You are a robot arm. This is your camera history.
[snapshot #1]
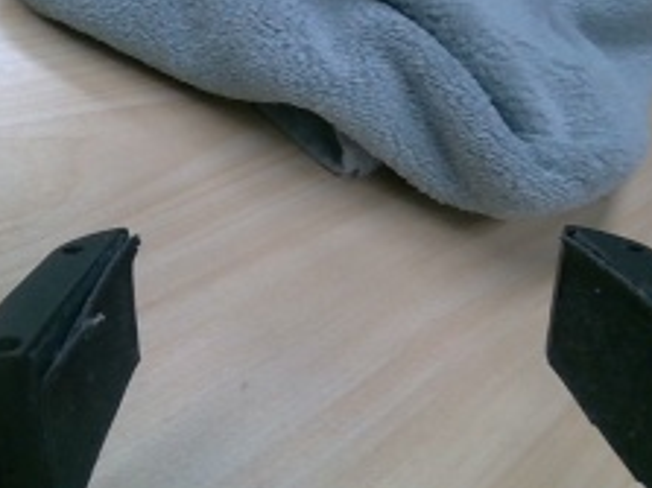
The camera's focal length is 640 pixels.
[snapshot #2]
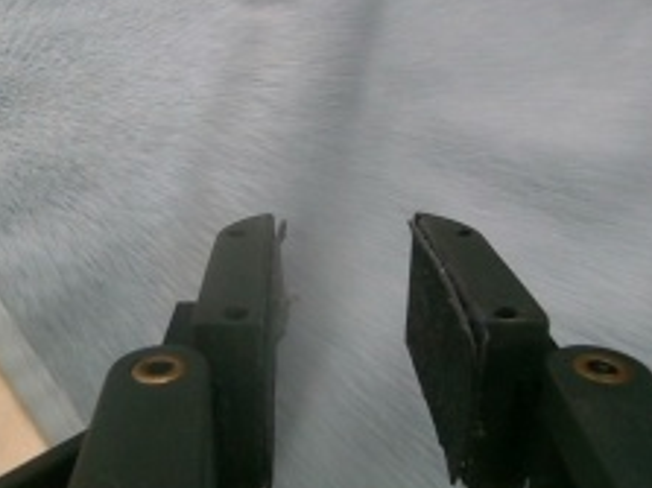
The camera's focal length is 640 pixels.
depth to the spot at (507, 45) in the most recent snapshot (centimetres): 23.0
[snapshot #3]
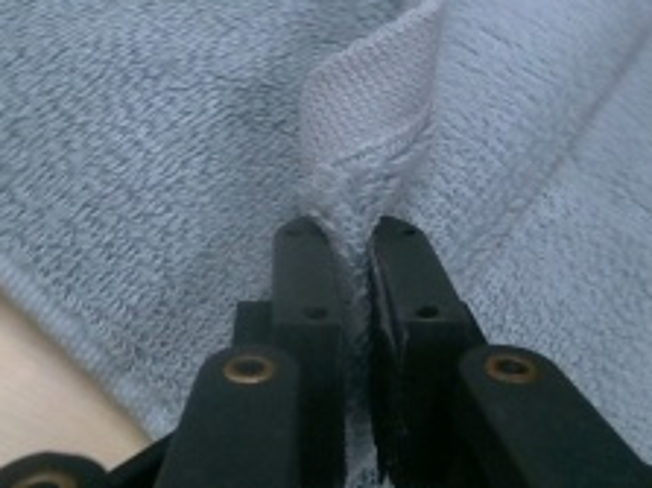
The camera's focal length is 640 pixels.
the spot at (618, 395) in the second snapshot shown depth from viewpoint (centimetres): 6.8
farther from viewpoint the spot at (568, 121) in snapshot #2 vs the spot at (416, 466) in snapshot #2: spot at (568, 121) in snapshot #2
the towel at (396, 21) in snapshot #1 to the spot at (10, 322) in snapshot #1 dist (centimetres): 17.0
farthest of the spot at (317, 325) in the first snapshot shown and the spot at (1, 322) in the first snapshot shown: spot at (317, 325) in the first snapshot shown
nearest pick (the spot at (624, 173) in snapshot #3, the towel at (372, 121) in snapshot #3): towel at (372, 121) in snapshot #3
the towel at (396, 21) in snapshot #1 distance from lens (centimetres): 20.8
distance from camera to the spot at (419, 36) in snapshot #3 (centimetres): 12.9
